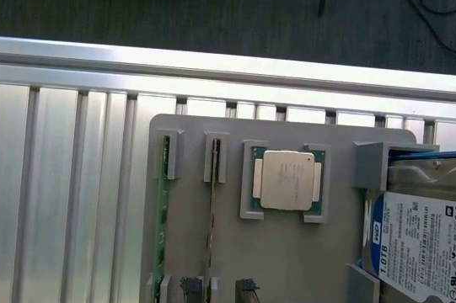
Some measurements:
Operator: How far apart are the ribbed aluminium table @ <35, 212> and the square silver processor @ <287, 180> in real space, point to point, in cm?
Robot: Around 19.9 cm.
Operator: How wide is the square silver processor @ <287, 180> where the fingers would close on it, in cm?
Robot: Around 3.8 cm.
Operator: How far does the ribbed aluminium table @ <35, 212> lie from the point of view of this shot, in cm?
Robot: Around 26.5 cm.
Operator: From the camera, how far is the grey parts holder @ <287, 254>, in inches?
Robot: Around 10.1 in.
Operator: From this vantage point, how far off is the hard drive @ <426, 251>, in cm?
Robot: Around 18.0 cm.
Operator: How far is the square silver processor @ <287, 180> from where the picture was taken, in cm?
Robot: Around 24.3 cm.
